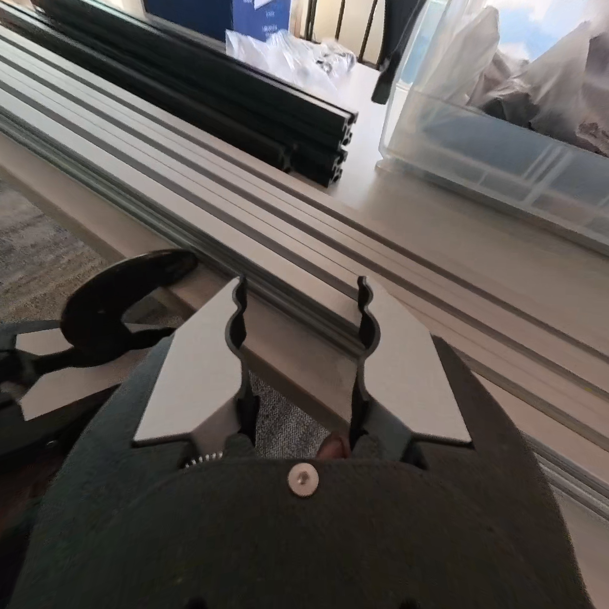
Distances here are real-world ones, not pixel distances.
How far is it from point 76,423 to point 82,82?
13.04 inches

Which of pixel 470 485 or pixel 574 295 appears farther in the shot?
pixel 574 295

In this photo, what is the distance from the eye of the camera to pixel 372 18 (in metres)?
3.314

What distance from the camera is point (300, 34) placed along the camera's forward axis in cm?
343.7

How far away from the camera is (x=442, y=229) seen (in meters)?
0.256

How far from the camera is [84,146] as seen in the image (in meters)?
0.193

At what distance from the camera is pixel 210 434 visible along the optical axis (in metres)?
0.065

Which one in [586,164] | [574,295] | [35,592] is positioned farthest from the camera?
[574,295]

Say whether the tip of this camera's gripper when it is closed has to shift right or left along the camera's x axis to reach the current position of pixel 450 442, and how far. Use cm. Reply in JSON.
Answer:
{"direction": "right", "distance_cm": 3.7}

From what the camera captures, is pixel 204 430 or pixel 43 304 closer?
pixel 204 430

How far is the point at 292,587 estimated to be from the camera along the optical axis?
0.126 feet

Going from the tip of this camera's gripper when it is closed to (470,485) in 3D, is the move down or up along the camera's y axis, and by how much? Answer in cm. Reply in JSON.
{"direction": "down", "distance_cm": 5.3}

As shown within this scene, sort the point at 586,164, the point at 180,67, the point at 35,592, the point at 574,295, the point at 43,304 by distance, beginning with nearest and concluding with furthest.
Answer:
the point at 35,592
the point at 586,164
the point at 574,295
the point at 180,67
the point at 43,304

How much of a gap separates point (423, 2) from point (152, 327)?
0.312 m

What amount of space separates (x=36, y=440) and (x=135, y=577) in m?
0.132

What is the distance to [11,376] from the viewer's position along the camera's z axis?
15.2 centimetres

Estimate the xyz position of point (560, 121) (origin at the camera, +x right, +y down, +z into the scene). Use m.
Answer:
(0.246, -0.176, 0.246)

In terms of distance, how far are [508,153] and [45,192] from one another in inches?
15.17

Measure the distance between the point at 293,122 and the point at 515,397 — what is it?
0.297 metres

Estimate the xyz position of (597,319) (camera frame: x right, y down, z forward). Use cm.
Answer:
(24.4, 1.2, 21.2)

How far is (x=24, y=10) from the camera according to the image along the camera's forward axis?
34.9 cm

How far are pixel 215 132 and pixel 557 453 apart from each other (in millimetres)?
363

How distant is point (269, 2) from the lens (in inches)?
20.21

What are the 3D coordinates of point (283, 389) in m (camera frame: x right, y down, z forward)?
(-0.013, 0.053, 0.161)

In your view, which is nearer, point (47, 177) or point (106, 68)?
point (47, 177)

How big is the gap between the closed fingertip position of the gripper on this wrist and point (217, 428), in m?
0.101

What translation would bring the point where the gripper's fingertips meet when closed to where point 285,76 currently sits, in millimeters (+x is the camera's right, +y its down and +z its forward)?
(-25, -307, 208)
